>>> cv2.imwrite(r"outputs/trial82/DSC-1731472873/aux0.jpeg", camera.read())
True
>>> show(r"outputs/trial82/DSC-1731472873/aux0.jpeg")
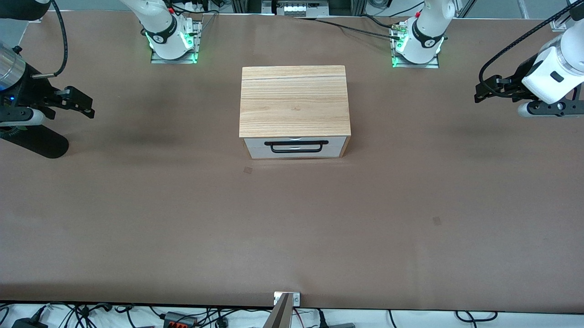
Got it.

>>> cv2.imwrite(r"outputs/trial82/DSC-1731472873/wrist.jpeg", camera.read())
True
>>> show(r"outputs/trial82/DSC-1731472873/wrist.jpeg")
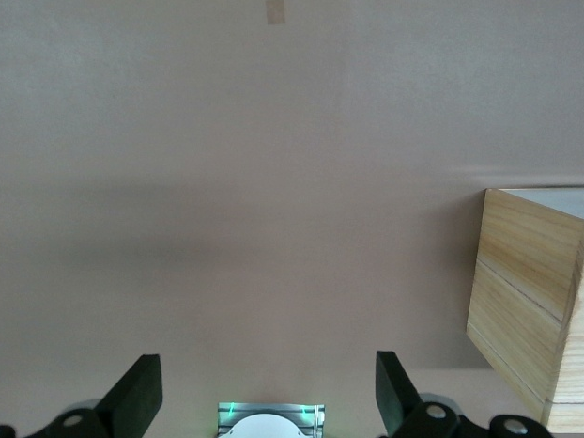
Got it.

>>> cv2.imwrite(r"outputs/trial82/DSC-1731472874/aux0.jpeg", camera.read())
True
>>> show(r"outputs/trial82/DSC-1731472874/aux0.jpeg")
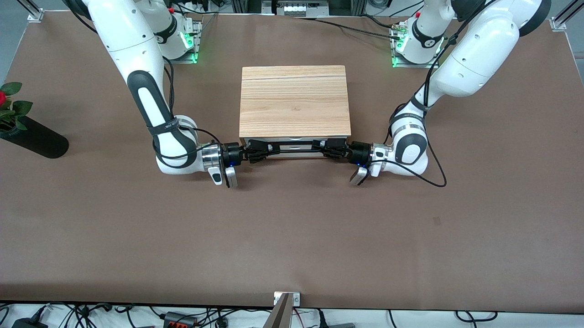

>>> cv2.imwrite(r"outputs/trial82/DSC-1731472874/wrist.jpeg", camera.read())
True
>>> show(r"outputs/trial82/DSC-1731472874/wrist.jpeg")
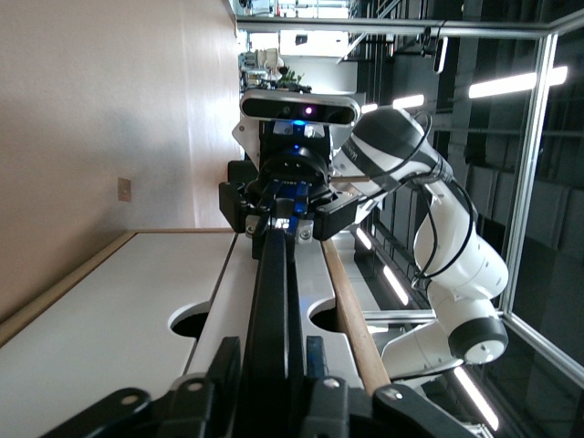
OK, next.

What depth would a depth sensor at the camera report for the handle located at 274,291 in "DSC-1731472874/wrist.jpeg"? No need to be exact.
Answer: Estimated at 172 mm.
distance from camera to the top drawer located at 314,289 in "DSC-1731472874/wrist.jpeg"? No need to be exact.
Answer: The depth is 246 mm.
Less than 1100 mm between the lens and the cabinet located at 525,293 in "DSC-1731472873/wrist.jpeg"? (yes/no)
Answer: Yes
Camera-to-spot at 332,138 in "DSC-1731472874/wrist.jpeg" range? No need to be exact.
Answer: About 378 mm from the camera.
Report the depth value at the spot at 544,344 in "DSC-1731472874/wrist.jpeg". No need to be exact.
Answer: Around 1313 mm.
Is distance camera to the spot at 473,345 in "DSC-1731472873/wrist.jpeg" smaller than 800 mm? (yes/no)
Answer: Yes
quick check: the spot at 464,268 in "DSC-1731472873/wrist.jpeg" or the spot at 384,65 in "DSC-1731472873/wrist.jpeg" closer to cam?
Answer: The spot at 384,65 in "DSC-1731472873/wrist.jpeg".
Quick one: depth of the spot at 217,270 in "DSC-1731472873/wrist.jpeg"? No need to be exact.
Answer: The depth is 583 mm.
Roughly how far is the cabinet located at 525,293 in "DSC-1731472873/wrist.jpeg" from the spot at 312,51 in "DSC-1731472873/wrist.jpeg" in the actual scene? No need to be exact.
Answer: 429 mm
